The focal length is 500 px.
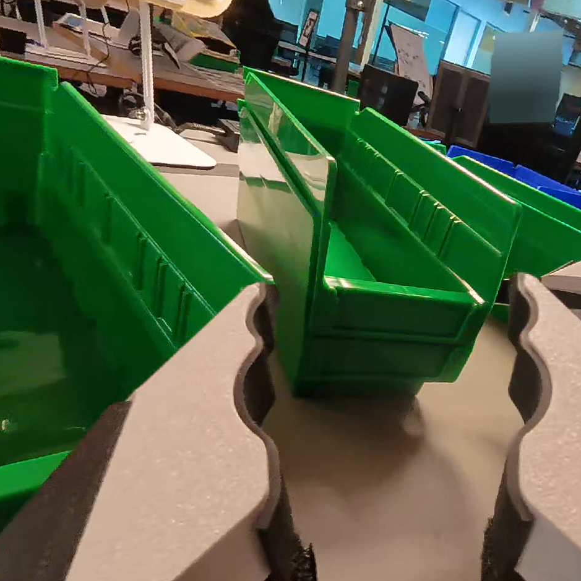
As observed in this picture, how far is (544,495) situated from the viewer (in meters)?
0.064

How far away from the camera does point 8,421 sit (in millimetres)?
229

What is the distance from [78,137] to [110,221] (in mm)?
69

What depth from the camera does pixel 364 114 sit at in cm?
44.3

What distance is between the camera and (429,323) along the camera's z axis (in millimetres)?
250

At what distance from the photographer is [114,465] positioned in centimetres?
8.3

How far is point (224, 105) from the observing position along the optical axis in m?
2.122

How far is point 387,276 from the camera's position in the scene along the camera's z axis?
362mm

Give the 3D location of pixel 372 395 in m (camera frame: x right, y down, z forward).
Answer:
(0.051, 0.064, 0.288)

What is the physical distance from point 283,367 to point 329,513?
3.92 inches

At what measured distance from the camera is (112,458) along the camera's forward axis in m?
0.085

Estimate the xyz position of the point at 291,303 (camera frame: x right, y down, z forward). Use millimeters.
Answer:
(4, 8, 266)

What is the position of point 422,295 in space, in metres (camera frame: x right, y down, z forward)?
(0.068, 0.003, 0.241)

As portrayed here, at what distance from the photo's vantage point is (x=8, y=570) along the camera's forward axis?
7.0cm
